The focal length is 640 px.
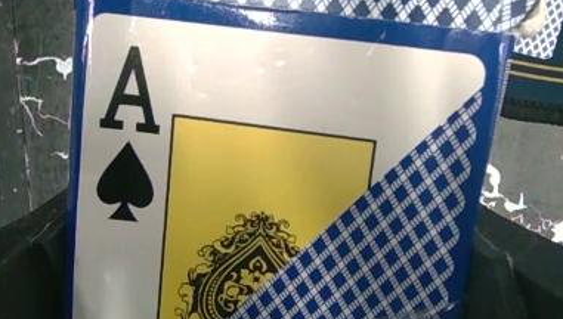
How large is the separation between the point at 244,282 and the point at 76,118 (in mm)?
36

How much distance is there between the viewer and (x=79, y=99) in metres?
0.097

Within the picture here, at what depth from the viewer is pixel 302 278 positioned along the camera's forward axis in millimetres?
99

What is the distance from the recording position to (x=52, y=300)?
101 mm

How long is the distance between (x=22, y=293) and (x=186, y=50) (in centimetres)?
4.1

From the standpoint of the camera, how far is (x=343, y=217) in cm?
9.7

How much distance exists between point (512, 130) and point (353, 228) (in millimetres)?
208

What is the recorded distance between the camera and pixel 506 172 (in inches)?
11.33

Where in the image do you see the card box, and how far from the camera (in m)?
[263, 179], 0.097 m

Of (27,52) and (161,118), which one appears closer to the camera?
(161,118)

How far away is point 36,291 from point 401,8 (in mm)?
66

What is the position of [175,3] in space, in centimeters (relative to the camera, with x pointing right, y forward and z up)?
(-1.6, 9.2, 2.3)

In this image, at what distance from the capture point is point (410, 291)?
98 mm

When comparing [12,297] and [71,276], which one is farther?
[71,276]

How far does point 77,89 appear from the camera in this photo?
96 millimetres

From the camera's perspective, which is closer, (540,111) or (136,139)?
(136,139)

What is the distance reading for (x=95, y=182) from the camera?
0.326 ft

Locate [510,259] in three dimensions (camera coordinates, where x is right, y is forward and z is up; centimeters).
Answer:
(3.1, 9.0, -1.3)
